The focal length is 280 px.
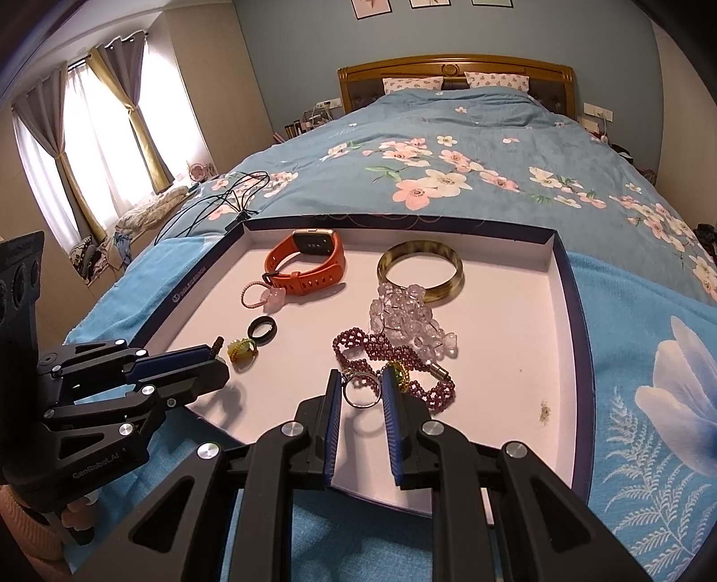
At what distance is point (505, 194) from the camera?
400 mm

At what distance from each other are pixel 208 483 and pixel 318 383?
0.10 meters

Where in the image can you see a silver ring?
[359,394]

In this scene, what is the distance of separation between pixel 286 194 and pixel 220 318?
0.40 metres

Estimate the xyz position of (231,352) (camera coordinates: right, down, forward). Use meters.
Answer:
(-0.085, 0.028, 0.167)

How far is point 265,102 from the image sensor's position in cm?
209.4

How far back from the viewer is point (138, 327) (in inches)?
9.12

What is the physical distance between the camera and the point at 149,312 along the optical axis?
0.24m

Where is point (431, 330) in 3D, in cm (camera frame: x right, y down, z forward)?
(4.0, 1.1, 15.0)

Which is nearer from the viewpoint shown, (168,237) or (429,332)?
(429,332)

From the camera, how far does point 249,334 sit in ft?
0.61

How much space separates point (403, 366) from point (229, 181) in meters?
1.07

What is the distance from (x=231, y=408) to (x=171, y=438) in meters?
0.06

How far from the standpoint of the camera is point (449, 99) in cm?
124.6

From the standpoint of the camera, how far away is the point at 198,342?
19.6cm

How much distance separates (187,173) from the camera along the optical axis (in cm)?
198.2

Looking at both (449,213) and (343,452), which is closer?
(343,452)

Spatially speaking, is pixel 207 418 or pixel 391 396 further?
pixel 207 418
